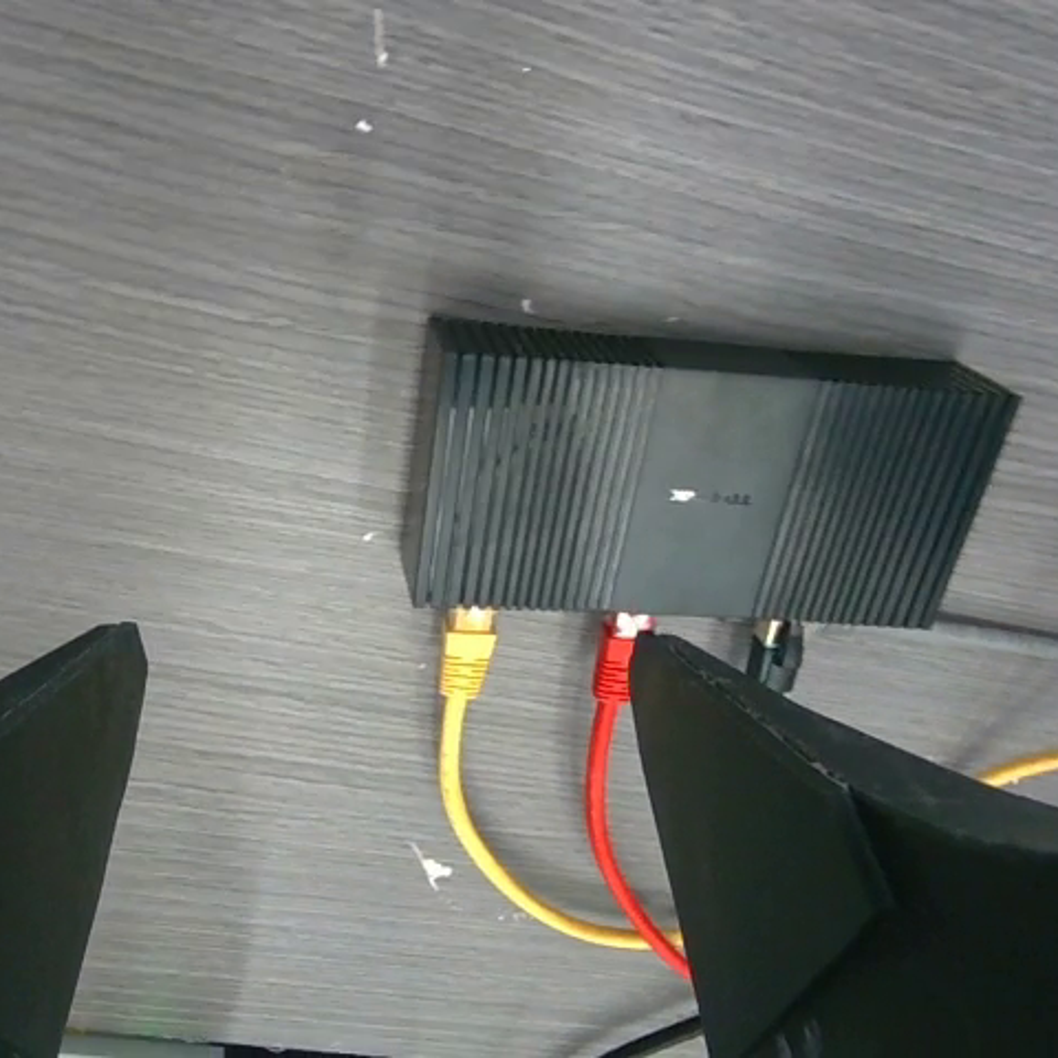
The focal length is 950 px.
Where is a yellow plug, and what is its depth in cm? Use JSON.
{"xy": [468, 644], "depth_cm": 25.1}
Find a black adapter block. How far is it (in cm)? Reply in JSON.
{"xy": [657, 474], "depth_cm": 22.6}
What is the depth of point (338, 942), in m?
0.33
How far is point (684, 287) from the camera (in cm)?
23.1
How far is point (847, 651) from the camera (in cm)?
28.7
